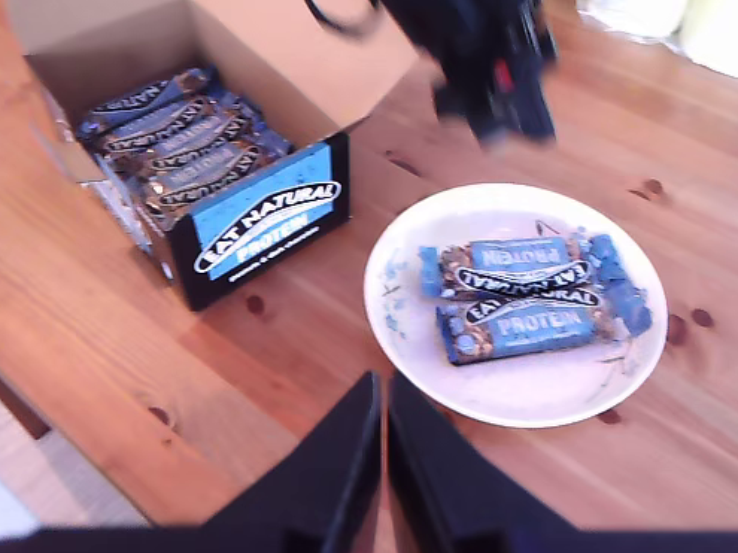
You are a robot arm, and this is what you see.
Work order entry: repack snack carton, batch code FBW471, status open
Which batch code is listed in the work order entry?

FBW471

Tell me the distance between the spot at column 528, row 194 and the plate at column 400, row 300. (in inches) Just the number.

5.0

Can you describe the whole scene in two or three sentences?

A white plate holding two blue-wrapped Eat Natural protein bars sits on a wooden table. To its left is an open cardboard box with more of the same bars inside. Dark gripper fingers show at the bottom edge, and another dark, blurry device hangs over the table at the top.

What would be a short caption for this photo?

Snack bars on a plate and in a box

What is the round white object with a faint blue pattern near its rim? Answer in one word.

Plate

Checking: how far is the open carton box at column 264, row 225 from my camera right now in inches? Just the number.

18.0

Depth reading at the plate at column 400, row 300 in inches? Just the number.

18.3

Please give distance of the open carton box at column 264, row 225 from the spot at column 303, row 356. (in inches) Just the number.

3.6

